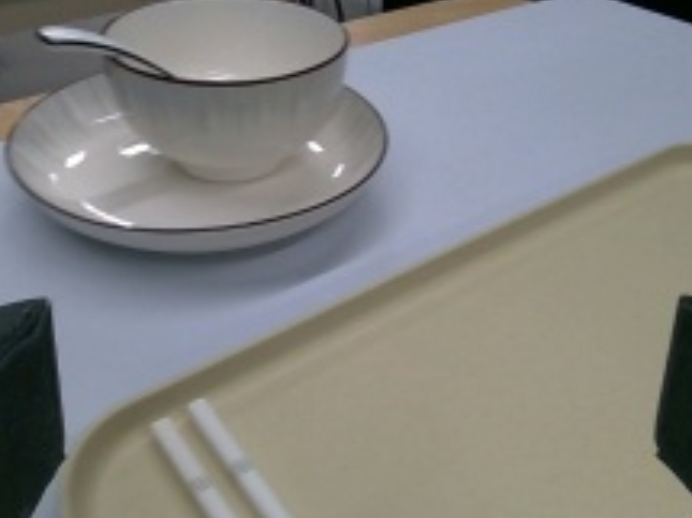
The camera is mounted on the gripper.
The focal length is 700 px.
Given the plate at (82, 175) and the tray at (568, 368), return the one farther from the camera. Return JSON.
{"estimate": "plate"}

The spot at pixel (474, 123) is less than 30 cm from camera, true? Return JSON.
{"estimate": false}

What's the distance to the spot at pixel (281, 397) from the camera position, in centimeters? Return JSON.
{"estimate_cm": 24.0}

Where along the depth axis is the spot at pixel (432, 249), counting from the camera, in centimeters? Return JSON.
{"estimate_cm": 32.3}

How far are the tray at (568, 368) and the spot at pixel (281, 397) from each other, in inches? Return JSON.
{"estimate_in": 4.2}

